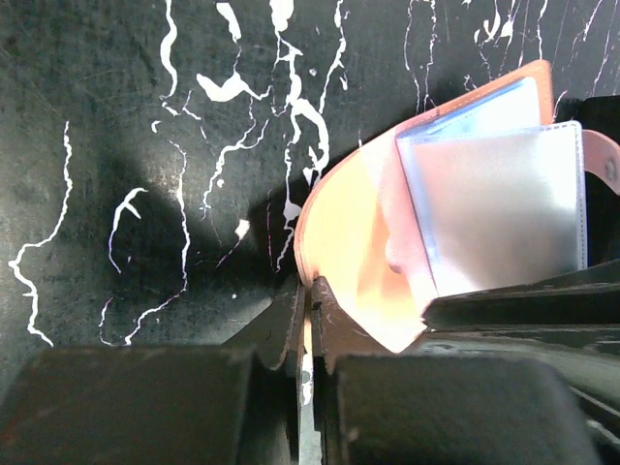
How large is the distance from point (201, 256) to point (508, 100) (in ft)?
0.486

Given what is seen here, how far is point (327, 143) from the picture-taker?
0.148m

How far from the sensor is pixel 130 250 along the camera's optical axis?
0.119 metres

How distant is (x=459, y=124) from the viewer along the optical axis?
0.161m

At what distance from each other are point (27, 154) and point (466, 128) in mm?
158

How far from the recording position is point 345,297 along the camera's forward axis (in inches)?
6.25

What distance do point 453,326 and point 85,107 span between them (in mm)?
152

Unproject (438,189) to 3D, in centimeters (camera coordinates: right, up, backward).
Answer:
(5.3, 2.0, -15.9)

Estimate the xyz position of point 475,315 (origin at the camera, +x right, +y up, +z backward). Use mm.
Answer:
(66, -32, -151)

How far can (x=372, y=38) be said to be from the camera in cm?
14.8

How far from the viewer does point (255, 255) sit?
14.3 cm

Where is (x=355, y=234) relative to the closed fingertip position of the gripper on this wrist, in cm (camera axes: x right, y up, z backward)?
(2.0, 2.0, -0.8)

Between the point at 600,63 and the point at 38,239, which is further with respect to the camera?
the point at 600,63

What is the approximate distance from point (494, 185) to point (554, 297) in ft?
0.149

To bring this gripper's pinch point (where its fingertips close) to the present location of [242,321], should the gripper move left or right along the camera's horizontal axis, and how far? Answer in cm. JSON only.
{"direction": "left", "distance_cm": 2.5}

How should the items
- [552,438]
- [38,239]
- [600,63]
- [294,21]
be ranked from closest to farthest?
[552,438] < [38,239] < [294,21] < [600,63]

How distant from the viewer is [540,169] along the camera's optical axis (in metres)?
0.127

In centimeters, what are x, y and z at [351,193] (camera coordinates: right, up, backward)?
(1.6, 1.7, -15.2)

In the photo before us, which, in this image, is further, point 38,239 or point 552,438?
point 38,239

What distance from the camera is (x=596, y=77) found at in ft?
0.801

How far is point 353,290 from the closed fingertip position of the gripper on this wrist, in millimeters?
23

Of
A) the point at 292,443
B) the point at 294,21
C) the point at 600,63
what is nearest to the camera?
the point at 292,443

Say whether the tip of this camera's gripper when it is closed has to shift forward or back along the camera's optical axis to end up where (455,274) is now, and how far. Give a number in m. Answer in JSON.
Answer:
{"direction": "forward", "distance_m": 0.027}

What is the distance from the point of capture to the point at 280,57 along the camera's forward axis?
13.0cm

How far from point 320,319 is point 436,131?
0.333 ft

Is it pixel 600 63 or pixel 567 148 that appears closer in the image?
pixel 567 148
